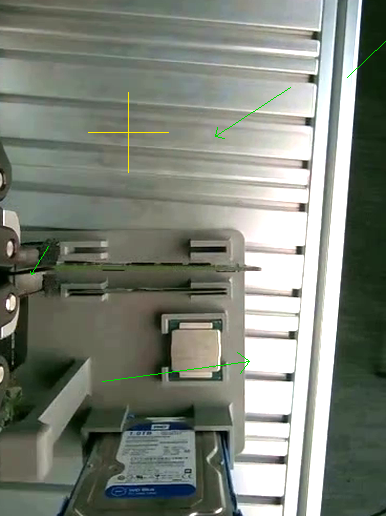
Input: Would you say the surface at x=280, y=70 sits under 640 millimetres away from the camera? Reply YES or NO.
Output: YES
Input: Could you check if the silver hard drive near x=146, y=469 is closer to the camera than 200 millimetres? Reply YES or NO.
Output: NO
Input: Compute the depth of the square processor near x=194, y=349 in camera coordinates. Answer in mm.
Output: 364
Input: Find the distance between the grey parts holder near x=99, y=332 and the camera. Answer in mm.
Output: 376
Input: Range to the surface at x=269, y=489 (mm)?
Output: 396
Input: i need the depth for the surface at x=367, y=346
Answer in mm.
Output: 1248
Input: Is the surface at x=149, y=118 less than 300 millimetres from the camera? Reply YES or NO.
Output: NO
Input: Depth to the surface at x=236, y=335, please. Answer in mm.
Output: 379
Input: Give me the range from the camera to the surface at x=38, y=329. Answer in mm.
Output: 374
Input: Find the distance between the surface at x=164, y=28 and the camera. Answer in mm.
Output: 368
